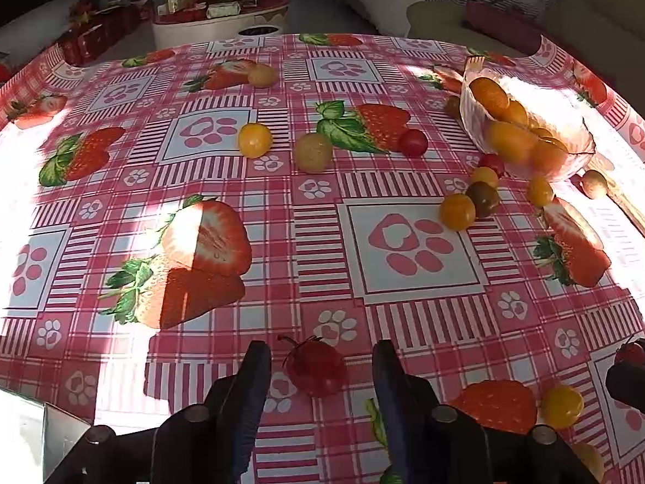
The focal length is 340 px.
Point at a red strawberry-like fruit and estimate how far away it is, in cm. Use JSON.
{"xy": [315, 366], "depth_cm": 12.9}
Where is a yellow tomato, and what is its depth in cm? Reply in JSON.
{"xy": [562, 405], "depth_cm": 11.4}
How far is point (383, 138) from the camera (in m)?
0.240
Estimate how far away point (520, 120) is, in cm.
23.4
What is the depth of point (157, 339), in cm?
14.2
